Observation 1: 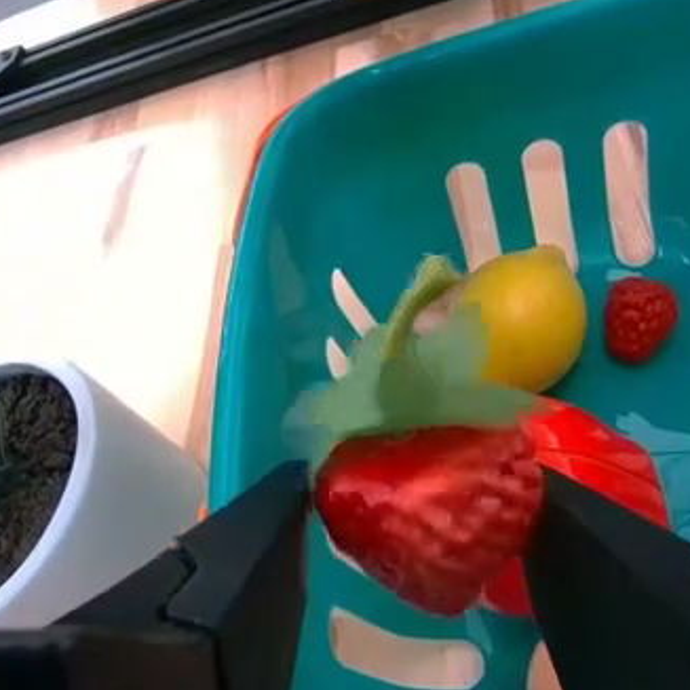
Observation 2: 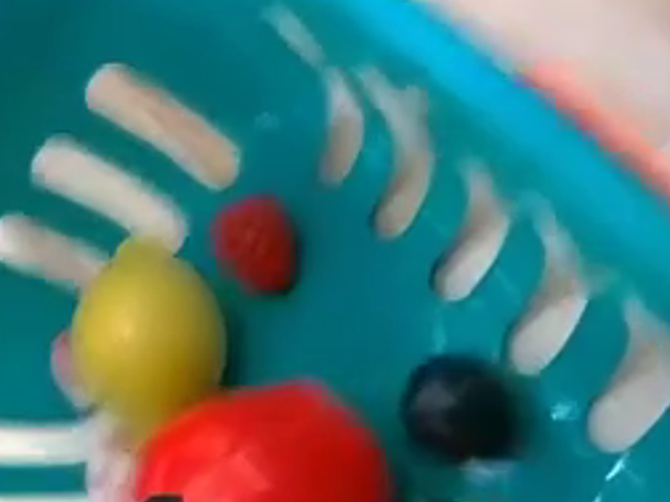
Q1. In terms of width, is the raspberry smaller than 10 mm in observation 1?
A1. No

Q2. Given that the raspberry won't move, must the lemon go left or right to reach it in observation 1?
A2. Right

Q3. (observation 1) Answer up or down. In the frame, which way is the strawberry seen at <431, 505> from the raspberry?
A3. Down

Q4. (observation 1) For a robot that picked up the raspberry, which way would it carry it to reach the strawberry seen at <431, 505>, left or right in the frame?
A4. Left

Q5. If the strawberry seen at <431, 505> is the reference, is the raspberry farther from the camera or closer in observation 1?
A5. Farther

